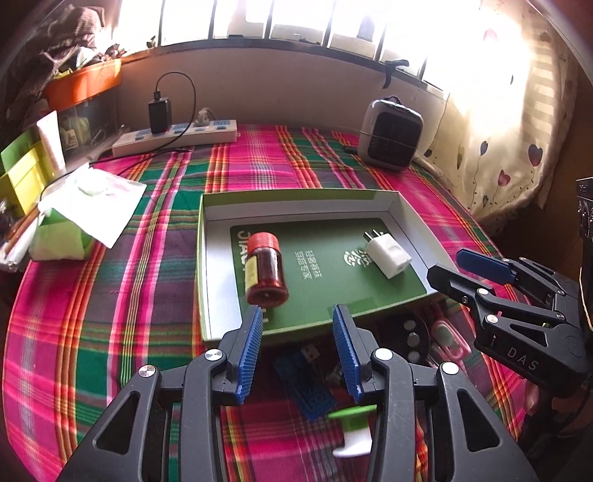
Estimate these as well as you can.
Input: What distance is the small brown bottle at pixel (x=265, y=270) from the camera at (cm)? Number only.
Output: 15.0
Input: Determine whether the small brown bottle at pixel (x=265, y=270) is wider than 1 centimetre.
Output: Yes
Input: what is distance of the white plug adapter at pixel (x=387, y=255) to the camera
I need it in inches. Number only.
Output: 8.4
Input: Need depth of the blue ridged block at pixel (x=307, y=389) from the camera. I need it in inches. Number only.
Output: 5.1
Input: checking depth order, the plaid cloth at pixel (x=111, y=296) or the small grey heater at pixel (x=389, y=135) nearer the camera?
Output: plaid cloth
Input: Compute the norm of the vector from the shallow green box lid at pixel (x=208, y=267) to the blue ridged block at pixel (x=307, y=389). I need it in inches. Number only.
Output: 5.1
